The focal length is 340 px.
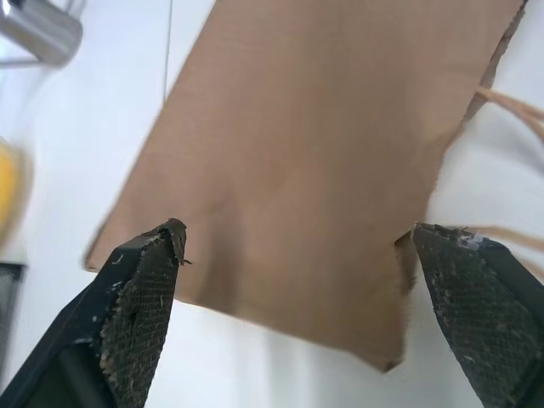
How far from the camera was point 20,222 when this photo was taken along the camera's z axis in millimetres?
413

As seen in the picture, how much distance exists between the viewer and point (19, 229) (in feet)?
1.346

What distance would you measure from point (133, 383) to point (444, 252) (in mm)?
78

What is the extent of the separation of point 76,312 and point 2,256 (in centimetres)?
46.7

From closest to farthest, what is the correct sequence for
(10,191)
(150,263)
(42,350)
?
(42,350) < (150,263) < (10,191)

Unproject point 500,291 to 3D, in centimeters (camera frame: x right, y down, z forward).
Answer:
(4.4, 1.7, 6.4)

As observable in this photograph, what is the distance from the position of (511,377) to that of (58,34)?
563mm

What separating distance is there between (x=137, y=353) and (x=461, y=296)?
7.2 centimetres

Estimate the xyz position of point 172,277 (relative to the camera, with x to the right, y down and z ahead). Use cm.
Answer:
(-2.8, 2.0, 9.4)

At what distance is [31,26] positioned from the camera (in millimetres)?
419

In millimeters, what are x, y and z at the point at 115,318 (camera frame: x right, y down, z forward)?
(-28, 20, 60)

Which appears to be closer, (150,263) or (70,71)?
(150,263)

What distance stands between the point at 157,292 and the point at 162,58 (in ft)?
1.020

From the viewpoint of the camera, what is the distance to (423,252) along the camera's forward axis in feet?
0.315

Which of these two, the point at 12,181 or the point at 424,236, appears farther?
the point at 12,181

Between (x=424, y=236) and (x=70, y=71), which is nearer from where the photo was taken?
(x=424, y=236)

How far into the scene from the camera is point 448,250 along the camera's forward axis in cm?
8.3

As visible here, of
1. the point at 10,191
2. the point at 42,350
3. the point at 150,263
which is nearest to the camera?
the point at 42,350

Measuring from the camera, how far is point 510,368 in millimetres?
63

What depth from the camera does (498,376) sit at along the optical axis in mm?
66

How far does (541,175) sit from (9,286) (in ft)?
1.631

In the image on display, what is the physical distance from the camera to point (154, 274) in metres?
0.079

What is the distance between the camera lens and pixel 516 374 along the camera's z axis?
6.1 centimetres
